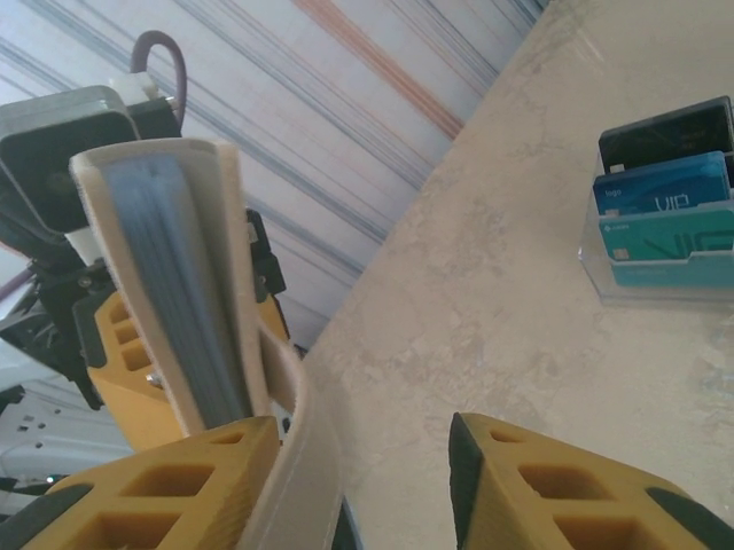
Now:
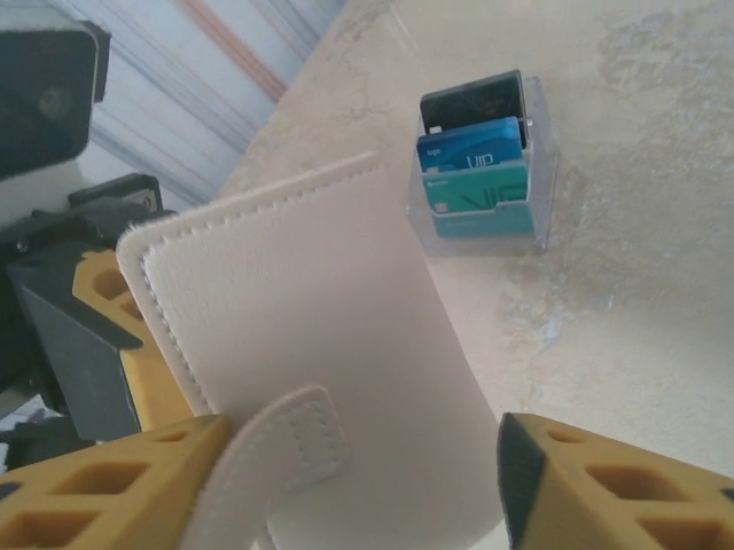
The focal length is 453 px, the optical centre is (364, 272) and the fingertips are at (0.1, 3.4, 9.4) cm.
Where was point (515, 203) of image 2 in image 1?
[716, 253]
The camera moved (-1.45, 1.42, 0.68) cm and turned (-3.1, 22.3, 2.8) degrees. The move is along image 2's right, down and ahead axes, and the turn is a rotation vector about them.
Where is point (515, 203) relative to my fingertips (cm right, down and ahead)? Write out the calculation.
Same point in image 1: (716, 253)
Lens distortion: small, but there's too little parallax to triangulate reliably
Depth ≈ 32.2 cm
Right of the camera = (x - centre x) * depth / focal length = (515 - 364) * 32.2 / 453 = 10.7 cm
Down from the camera = (y - centre y) * depth / focal length = (203 - 272) * 32.2 / 453 = -4.9 cm
From the fingertips = (right, down, depth) - fingertips = (10.7, -4.9, 32.2) - (0.1, 3.4, 9.4) = (10.6, -8.3, 22.8) cm
Between the fingers? no
